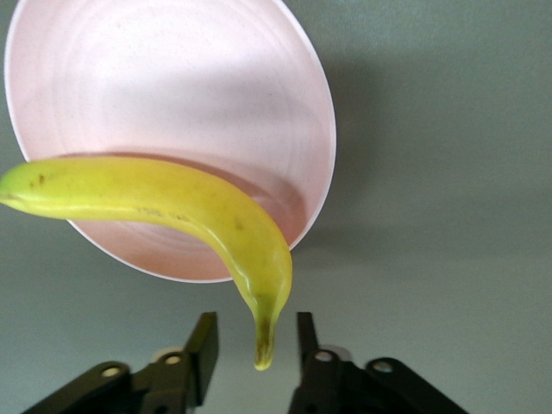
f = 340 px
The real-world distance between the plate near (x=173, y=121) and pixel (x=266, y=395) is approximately 26.4 cm.
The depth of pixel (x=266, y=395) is 31.8 cm.
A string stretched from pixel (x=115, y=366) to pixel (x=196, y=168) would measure 13.3 cm.
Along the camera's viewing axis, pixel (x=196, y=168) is 21.7 cm out.
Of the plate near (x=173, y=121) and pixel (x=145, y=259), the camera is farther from pixel (x=145, y=259).
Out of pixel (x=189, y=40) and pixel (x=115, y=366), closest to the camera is pixel (x=115, y=366).
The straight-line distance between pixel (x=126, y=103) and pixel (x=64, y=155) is 5.8 cm.
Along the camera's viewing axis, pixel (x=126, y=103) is 20.6 cm out.
